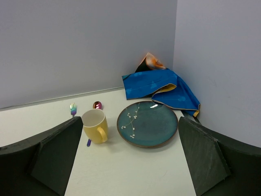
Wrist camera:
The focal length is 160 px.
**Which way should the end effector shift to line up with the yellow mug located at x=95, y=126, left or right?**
The yellow mug located at x=95, y=126? left.

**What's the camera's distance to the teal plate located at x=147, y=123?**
The depth is 22.6 inches.

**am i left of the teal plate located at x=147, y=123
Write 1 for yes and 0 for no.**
1

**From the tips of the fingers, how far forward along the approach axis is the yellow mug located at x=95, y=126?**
Estimated 6.4 inches.

